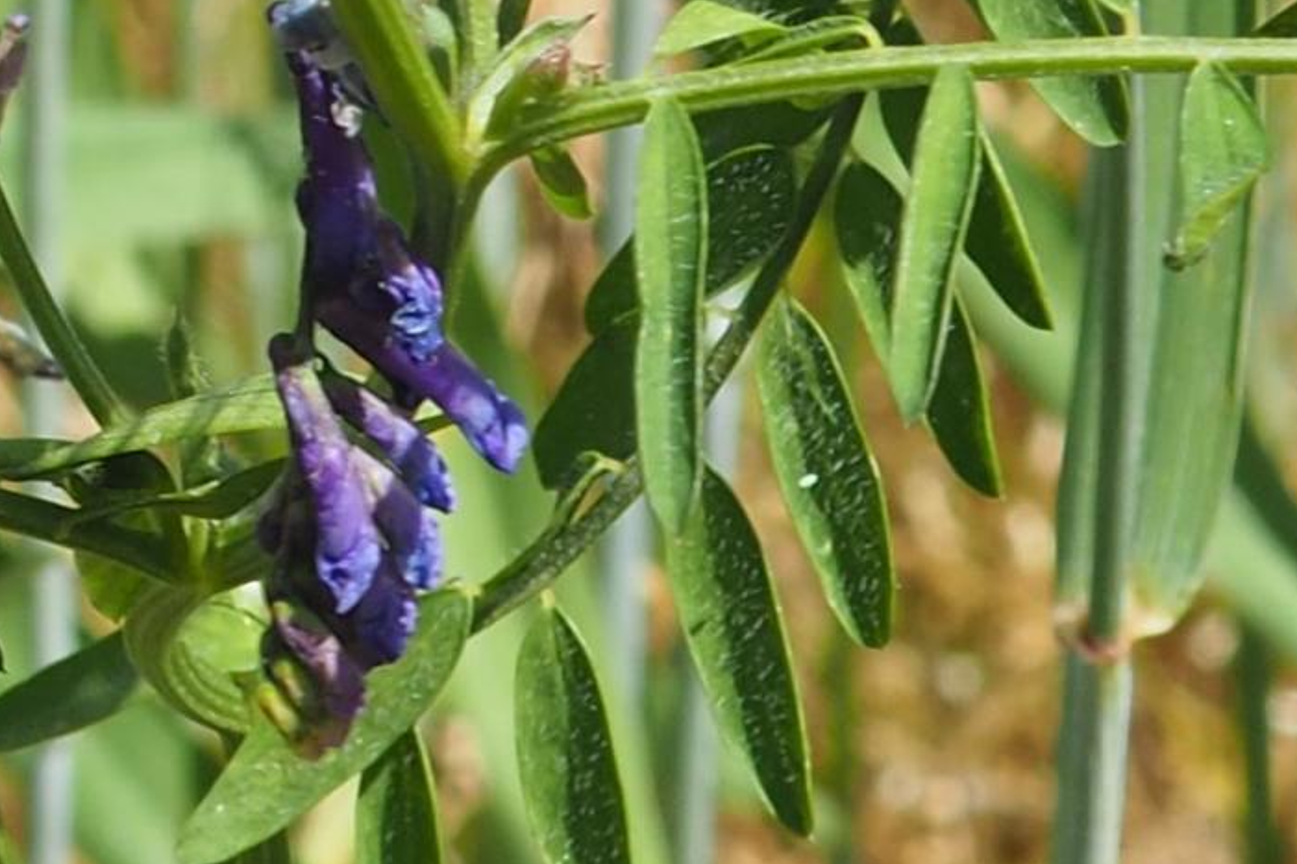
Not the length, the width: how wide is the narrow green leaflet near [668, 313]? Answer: 0.3 cm
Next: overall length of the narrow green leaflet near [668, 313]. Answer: 1.9 cm
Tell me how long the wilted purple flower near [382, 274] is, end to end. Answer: 2.1 cm
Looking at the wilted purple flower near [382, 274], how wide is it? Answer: 0.5 cm
